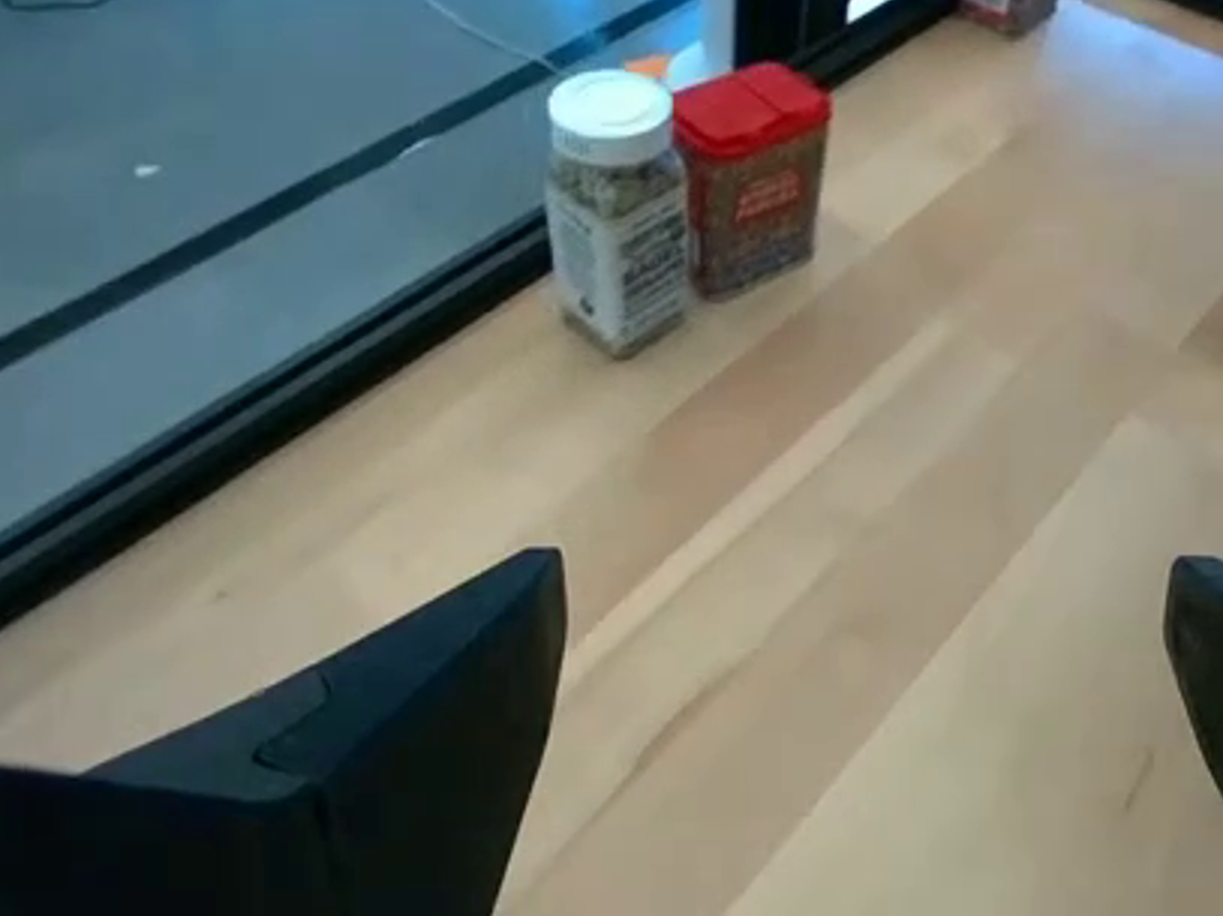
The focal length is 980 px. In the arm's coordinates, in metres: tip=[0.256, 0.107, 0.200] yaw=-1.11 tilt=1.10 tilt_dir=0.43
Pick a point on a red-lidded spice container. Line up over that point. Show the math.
Red-lidded spice container: at (755, 115)
Where the gripper would land: below the picture
Error right in the picture ≈ -0.004 m
Error up in the picture ≈ 0.302 m
Picture right, in the arm's axes = (cos(yaw), sin(yaw)) = (cos(-1.11), sin(-1.11)) = (0.445, -0.896)
Picture up, in the arm's axes = (-sin(yaw), cos(yaw)) = (0.896, 0.445)
Move = error right * picture right + error up * picture up = -0.004 * (0.445, -0.896) + 0.302 * (0.896, 0.445) = (0.269, 0.138) m
Goal = tip + move = (0.256, 0.107) + (0.269, 0.138) = (0.525, 0.245) m
Distance to move = sqrt(0.269^2 + 0.138^2) = 0.302 m
Already lined up (within 0.02 m)? 0.302 >= 0.02, so no
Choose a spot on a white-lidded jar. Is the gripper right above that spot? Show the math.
White-lidded jar: at (614, 178)
Where the gripper would land: below the picture
Error right in the picture ≈ -0.056 m
Error up in the picture ≈ 0.245 m
Picture right, in the arm's axes = (cos(yaw), sin(yaw)) = (cos(-1.11), sin(-1.11)) = (0.445, -0.896)
Picture up, in the arm's axes = (-sin(yaw), cos(yaw)) = (0.896, 0.445)
Move = error right * picture right + error up * picture up = -0.056 * (0.445, -0.896) + 0.245 * (0.896, 0.445) = (0.195, 0.159) m
Goal = tip + move = (0.256, 0.107) + (0.195, 0.159) = (0.451, 0.266) m
Distance to move = sqrt(0.195^2 + 0.159^2) = 0.252 m
Lined up (within 0.02 m)? 0.252 >= 0.02, so no
